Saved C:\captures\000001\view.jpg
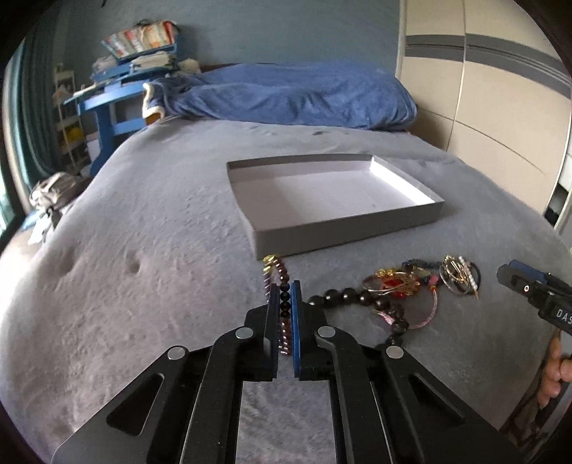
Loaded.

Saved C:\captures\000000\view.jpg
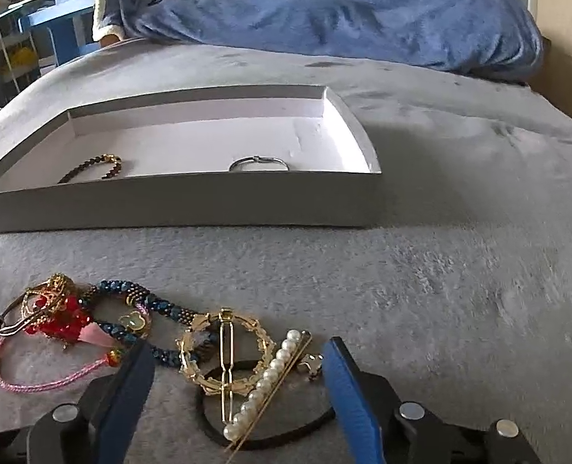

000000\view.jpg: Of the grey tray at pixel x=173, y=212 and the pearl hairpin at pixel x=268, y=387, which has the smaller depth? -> The pearl hairpin
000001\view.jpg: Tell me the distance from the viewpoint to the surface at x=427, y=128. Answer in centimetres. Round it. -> 139 centimeters
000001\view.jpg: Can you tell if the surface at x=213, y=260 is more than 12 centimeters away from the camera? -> Yes
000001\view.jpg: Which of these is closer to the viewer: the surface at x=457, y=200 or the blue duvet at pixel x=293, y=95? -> The surface at x=457, y=200
